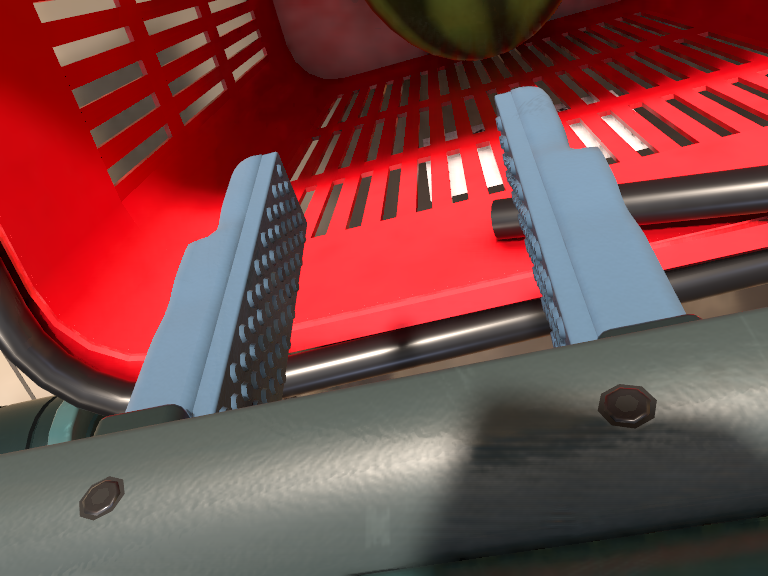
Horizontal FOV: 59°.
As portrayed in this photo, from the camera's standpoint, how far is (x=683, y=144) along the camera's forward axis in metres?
0.71

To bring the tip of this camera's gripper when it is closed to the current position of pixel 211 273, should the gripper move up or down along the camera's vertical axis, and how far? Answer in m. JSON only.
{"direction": "down", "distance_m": 0.025}

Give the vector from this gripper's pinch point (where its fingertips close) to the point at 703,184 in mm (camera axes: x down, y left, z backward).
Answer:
(-12, -120, -112)

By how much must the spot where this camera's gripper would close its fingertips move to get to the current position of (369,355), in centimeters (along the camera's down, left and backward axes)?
(5.6, 0.8, -14.0)

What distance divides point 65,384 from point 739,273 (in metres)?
0.28

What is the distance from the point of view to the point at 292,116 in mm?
587

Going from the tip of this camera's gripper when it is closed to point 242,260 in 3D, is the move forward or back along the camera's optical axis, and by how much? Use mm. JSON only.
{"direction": "back", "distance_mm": 32}

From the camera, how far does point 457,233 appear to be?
328mm

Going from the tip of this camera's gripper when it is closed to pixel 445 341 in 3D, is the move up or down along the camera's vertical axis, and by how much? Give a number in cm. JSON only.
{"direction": "down", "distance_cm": 5.0}

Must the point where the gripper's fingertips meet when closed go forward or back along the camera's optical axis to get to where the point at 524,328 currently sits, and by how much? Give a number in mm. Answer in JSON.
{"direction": "forward", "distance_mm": 135}

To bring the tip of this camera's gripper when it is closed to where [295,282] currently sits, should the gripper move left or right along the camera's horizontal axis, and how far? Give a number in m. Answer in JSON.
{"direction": "left", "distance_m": 0.020}

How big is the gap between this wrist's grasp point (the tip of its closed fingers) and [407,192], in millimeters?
240

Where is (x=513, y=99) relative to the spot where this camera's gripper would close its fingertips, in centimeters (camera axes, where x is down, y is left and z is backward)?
(-1.0, -2.3, 1.5)

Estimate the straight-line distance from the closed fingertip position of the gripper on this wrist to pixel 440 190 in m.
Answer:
0.23

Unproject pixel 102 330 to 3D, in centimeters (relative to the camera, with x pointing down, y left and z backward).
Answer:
(1.9, 12.8, -31.1)

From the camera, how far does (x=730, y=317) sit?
0.06 meters

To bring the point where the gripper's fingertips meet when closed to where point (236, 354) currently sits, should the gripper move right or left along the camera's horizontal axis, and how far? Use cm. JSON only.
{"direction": "left", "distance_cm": 2.5}

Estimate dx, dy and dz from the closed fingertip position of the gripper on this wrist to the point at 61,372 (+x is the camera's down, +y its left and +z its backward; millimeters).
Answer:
(63, 139, -140)
